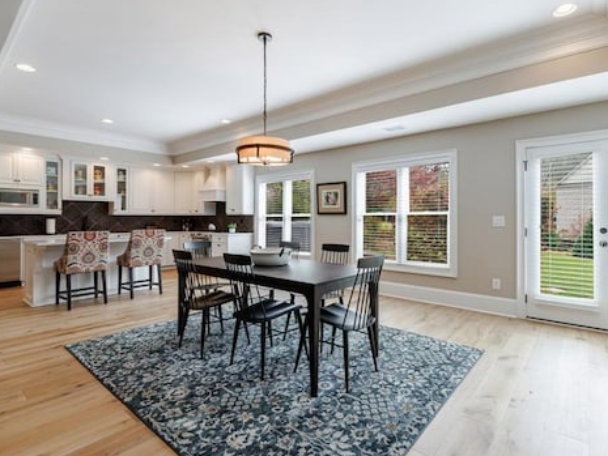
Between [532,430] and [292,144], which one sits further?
[292,144]

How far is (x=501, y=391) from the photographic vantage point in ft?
7.61

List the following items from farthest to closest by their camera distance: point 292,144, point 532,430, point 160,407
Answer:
1. point 292,144
2. point 160,407
3. point 532,430

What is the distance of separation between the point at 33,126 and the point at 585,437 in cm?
758

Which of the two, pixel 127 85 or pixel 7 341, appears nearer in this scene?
pixel 7 341

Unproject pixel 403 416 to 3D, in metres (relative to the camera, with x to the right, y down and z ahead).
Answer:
(0.60, 1.12, 2.06)

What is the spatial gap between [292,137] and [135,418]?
154 inches

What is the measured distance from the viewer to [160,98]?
15.0 ft

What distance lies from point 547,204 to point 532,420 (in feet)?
8.53

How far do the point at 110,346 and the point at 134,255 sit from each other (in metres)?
1.93

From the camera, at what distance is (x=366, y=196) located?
5419 millimetres

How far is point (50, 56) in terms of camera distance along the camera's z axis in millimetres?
3423

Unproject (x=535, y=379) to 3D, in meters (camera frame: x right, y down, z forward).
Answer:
(1.69, 1.10, 2.46)

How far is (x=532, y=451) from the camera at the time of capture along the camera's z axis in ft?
5.68

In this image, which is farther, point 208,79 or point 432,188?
point 432,188

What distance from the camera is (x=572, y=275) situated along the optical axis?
11.7ft

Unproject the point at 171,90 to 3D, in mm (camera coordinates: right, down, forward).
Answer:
(-1617, -1698, 4296)

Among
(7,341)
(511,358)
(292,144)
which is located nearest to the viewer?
(511,358)

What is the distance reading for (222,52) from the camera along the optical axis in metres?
3.27

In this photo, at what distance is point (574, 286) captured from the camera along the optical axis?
11.7 ft

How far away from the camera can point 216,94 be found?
4407 mm

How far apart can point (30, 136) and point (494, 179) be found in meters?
7.00

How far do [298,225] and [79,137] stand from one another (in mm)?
4168
